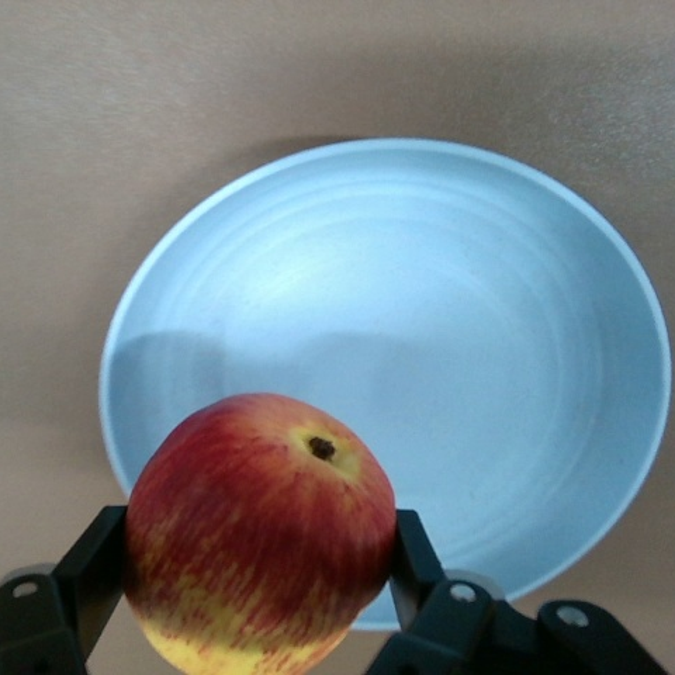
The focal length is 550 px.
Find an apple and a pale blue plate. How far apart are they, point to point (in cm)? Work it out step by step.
Apple: at (259, 537), depth ≈ 12.0 cm
Pale blue plate: at (431, 339), depth ≈ 19.9 cm
Gap across the image ≈ 7.3 cm
Depth gap = 19.9 - 12.0 = 7.9 cm
Total distance = √(gap across the image² + depth gap²) = √(7.3² + 7.9²) = 10.8 cm
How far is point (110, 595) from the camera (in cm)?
14.0
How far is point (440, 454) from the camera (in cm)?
21.8
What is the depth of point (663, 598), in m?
0.25
